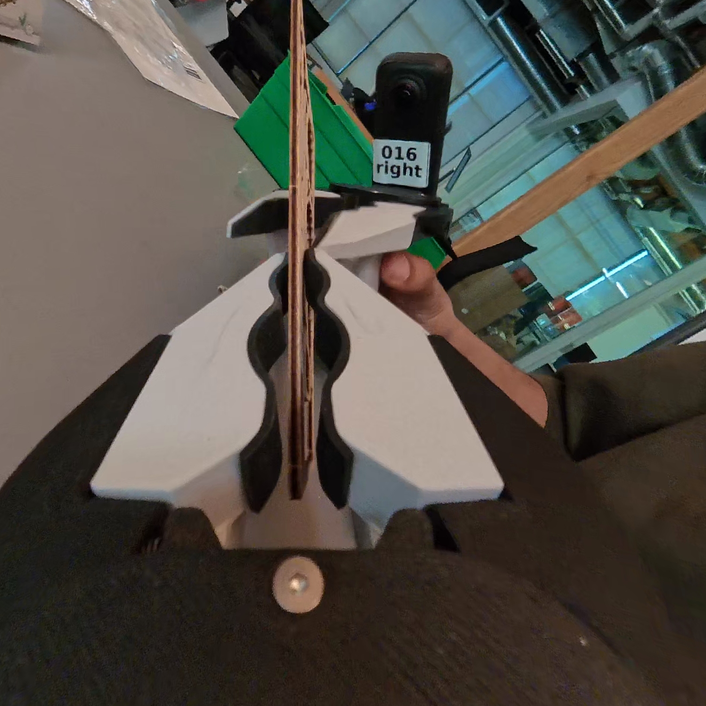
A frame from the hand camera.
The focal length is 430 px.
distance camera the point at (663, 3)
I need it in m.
Around 3.010 meters.
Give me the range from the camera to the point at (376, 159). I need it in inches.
Around 11.0 inches.
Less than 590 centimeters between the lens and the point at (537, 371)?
Yes.
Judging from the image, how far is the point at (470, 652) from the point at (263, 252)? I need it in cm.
Around 32.1 centimeters.
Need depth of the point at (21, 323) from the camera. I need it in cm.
Around 13.5 centimeters.
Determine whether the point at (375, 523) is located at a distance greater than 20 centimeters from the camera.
No.
